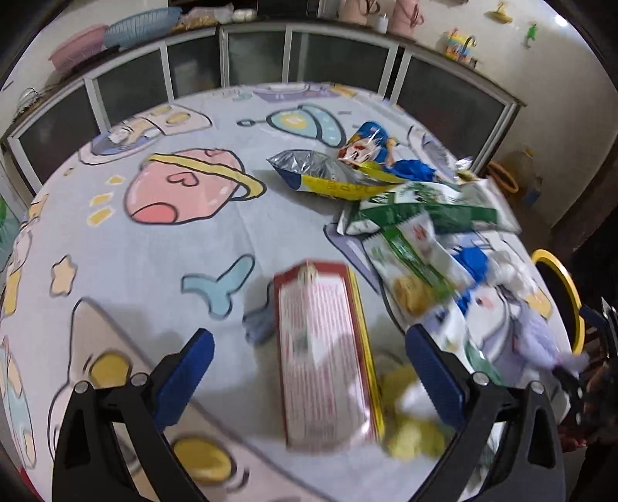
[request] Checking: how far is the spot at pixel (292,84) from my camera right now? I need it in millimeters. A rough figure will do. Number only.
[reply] 460
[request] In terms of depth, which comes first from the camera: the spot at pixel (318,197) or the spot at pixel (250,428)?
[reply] spot at pixel (250,428)
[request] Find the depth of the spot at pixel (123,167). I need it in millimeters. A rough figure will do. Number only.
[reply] 252
